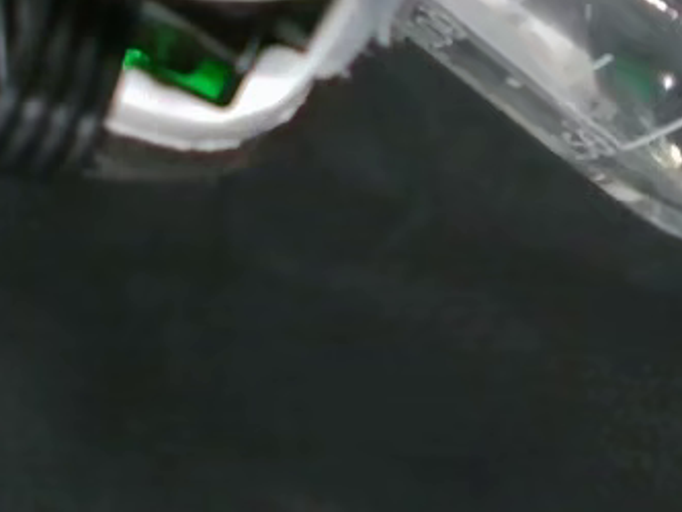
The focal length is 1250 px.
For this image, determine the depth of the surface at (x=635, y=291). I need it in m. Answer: 0.230 m
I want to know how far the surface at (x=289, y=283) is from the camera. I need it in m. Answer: 0.233 m
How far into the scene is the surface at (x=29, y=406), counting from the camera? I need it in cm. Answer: 22.9 cm
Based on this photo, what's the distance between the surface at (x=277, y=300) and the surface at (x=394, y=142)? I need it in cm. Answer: 3.8 cm
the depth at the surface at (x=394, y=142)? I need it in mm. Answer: 240 mm
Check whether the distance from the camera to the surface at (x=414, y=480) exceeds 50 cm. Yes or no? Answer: No
